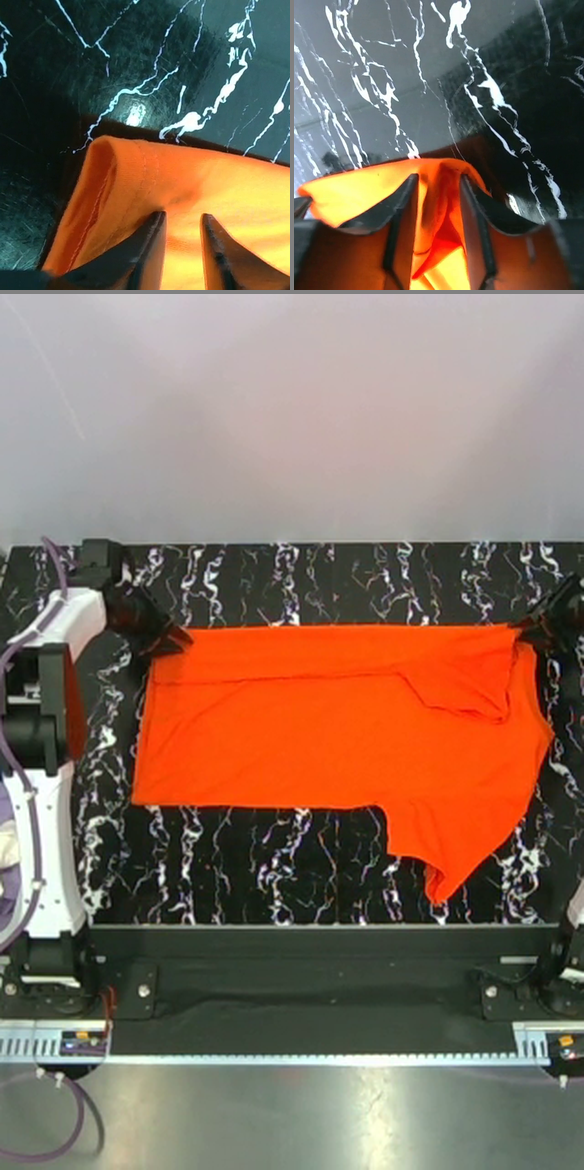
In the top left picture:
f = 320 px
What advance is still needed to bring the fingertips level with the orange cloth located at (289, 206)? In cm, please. The gripper's remaining advance to be level with the orange cloth located at (289, 206) is 4.5 centimeters.
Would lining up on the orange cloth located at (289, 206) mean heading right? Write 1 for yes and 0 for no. 1
